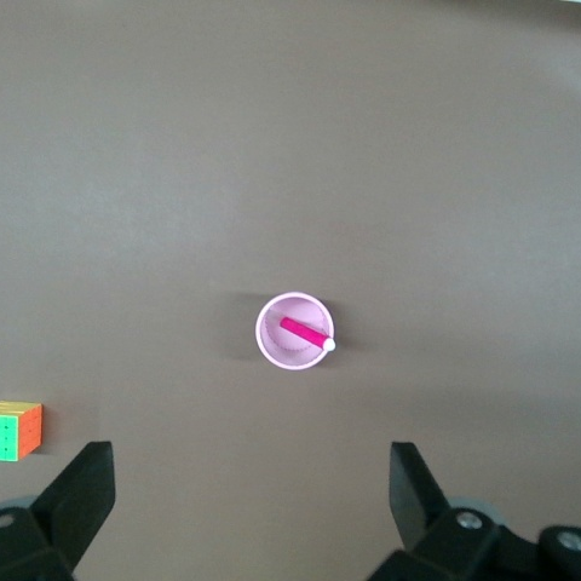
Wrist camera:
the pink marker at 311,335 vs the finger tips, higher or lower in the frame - higher
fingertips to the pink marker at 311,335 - 15.4 inches
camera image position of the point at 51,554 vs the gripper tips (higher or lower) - lower
